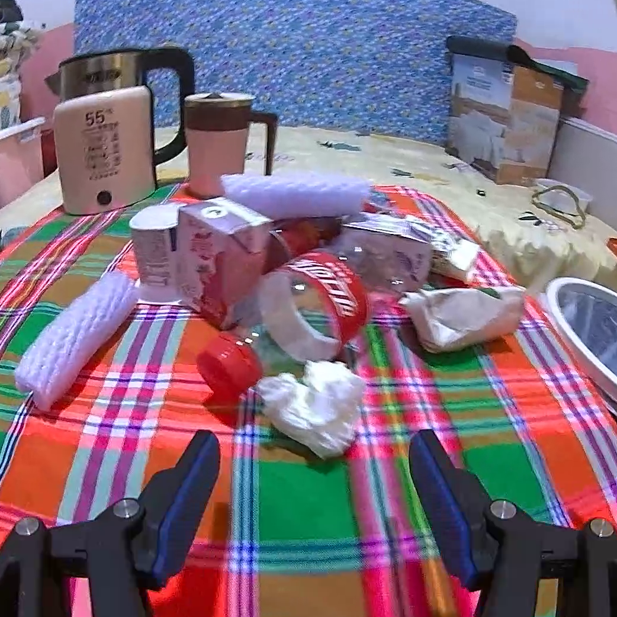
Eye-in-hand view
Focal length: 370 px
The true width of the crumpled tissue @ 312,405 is 1.7 inches.
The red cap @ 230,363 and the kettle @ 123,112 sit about 15.2 inches from each other.
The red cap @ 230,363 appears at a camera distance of 6.3 inches.
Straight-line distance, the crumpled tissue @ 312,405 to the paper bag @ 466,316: 4.9 inches.
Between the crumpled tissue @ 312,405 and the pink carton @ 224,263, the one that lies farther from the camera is the pink carton.
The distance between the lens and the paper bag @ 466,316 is 8.7 inches.
